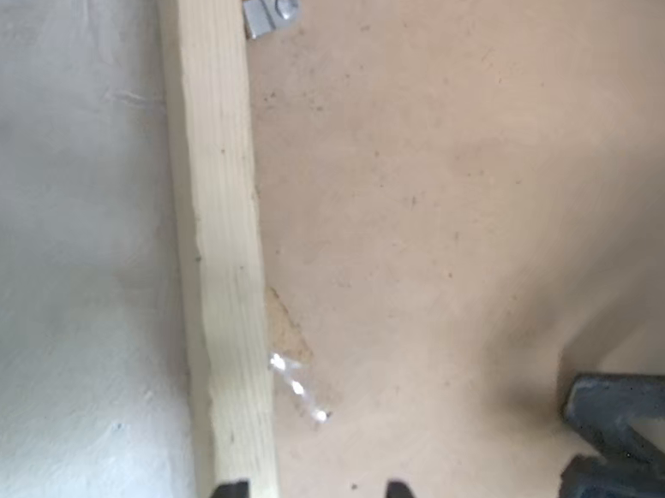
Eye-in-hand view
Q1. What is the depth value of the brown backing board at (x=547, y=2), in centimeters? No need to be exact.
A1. 17

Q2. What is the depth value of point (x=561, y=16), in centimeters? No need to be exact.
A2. 17

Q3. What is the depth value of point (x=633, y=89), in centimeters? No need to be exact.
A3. 18

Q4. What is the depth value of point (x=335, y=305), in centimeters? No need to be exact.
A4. 15

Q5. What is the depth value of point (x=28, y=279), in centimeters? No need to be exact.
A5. 12

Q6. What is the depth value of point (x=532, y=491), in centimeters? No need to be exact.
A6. 18

